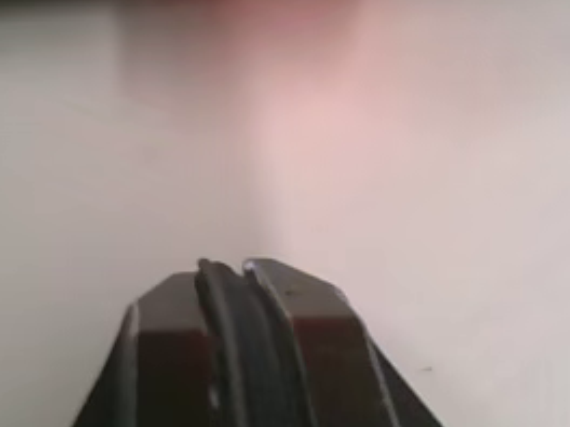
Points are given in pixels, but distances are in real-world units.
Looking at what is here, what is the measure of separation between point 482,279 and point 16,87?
68mm

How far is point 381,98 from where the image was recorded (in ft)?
0.385

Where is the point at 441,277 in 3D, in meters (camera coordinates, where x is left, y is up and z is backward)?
(-0.019, -0.008, -0.107)

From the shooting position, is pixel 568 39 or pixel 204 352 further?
pixel 568 39

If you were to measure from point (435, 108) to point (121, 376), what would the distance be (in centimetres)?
6.3

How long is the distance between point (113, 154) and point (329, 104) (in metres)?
0.030

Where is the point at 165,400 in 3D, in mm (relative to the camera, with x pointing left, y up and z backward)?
(9, -14, -65)

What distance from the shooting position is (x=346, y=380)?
2.73 inches

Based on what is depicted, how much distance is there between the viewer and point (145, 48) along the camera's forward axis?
12.0 cm

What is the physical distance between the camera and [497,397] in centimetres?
10.1

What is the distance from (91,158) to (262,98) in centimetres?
2.5

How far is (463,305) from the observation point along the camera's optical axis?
10.6 cm

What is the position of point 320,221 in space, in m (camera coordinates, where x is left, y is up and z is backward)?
(-0.004, -0.001, -0.110)

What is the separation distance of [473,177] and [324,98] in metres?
0.022

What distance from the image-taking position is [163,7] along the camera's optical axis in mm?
123

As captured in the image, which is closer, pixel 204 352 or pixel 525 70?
pixel 204 352

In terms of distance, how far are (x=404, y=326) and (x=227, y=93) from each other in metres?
0.039

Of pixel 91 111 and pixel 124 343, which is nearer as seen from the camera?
pixel 124 343

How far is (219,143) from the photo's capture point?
0.115 metres

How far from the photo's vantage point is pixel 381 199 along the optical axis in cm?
11.1

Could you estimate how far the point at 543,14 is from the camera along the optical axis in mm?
122
